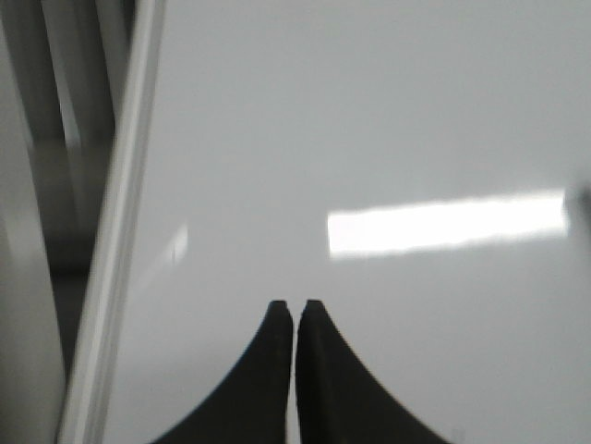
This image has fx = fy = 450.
Question: What is the distance between the camera and the spot at pixel (490, 95)? Answer in cm.
Answer: Approx. 27.9 cm

Question: Which is farther from the spot the photo was taken from, the spot at pixel (276, 78) or the spot at pixel (87, 322)?
Answer: The spot at pixel (276, 78)

Question: I wonder if the spot at pixel (524, 369) is further away from the camera than the spot at pixel (261, 146). Answer yes or no.
Answer: No

Question: What's the depth of the spot at pixel (517, 317) in this frame? Answer in cm.
Answer: Approx. 21.6 cm

Question: Need depth of the spot at pixel (158, 353) from the camera. Answer in cm.
Answer: Approx. 21.7 cm

Question: Between the spot at pixel (87, 322) and the spot at pixel (517, 317), what's the distance? Answer in cm.
Answer: Approx. 20.1 cm

